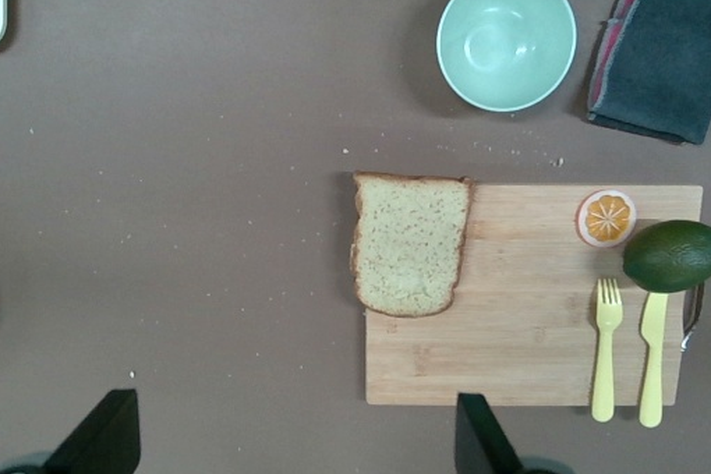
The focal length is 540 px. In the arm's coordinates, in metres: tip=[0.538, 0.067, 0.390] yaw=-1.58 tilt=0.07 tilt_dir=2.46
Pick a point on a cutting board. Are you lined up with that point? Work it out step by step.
Cutting board: at (516, 339)
Going straight down, the gripper lands at: (339, 203)
Error right in the picture: about 0.182 m
Error up in the picture: about -0.143 m
Picture right, in the arm's axes = (cos(yaw), sin(yaw)) = (cos(-1.58), sin(-1.58)) = (-0.009, -1.000)
Picture up, in the arm's axes = (-sin(yaw), cos(yaw)) = (1.000, -0.009)
Move = error right * picture right + error up * picture up = 0.182 * (-0.009, -1.000) + (-0.143) * (1.000, -0.009) = (-0.145, -0.181) m
New position = tip + move = (0.538, 0.067) + (-0.145, -0.181) = (0.393, -0.114) m
Distance to move = sqrt((-0.145)^2 + (-0.181)^2) = 0.232 m
Lined up (within 0.02 m)? 0.232 >= 0.02, so no
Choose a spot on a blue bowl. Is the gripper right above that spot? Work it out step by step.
Blue bowl: at (506, 34)
Going straight down, the gripper lands at: (339, 203)
Error right in the picture: about 0.159 m
Error up in the picture: about 0.161 m
Picture right, in the arm's axes = (cos(yaw), sin(yaw)) = (cos(-1.58), sin(-1.58)) = (-0.009, -1.000)
Picture up, in the arm's axes = (-sin(yaw), cos(yaw)) = (1.000, -0.009)
Move = error right * picture right + error up * picture up = 0.159 * (-0.009, -1.000) + 0.161 * (1.000, -0.009) = (0.160, -0.160) m
New position = tip + move = (0.538, 0.067) + (0.160, -0.160) = (0.698, -0.093) m
Distance to move = sqrt(0.160^2 + (-0.160)^2) = 0.226 m
Lined up (within 0.02 m)? 0.226 >= 0.02, so no
